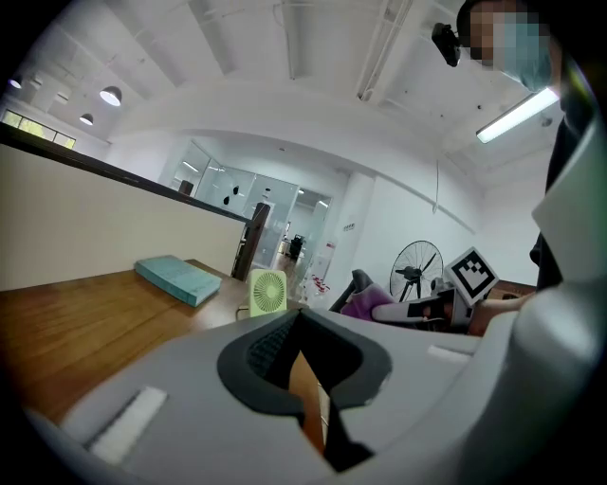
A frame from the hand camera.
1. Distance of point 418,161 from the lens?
1.6 m
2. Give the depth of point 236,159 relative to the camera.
3.4 m
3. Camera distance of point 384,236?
1.6 m
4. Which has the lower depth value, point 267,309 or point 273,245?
point 267,309
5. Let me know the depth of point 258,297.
0.4 m
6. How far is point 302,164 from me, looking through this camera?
3.4 m
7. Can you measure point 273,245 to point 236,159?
2.6 m
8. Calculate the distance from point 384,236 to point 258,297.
1.7 m
